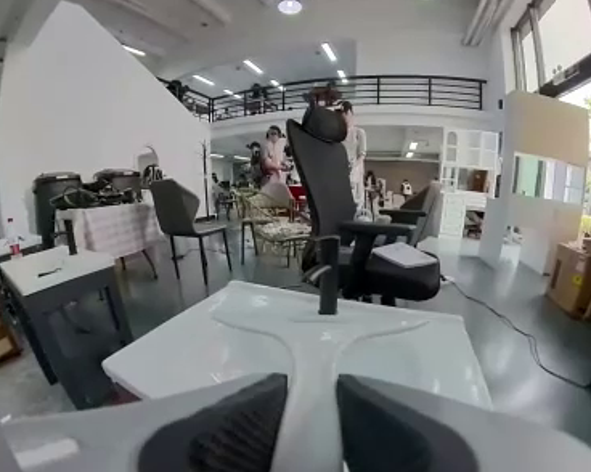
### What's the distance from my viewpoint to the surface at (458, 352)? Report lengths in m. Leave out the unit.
0.358

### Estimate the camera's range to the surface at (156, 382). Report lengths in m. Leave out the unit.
0.316

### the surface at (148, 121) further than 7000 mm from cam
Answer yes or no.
no

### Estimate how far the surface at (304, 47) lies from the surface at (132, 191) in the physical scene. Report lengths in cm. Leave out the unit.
655.0

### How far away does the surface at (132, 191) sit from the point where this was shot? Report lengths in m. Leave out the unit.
1.773

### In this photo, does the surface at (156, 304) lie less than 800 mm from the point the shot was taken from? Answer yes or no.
no

